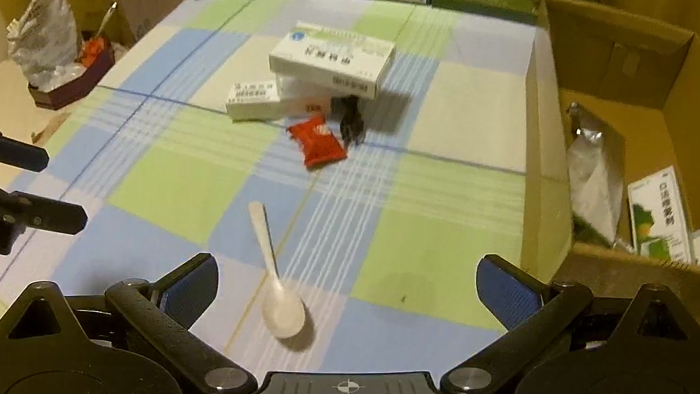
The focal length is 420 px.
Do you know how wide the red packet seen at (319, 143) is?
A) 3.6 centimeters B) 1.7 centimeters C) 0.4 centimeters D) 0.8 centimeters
A
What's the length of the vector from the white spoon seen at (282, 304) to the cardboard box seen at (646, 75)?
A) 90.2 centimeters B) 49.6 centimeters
B
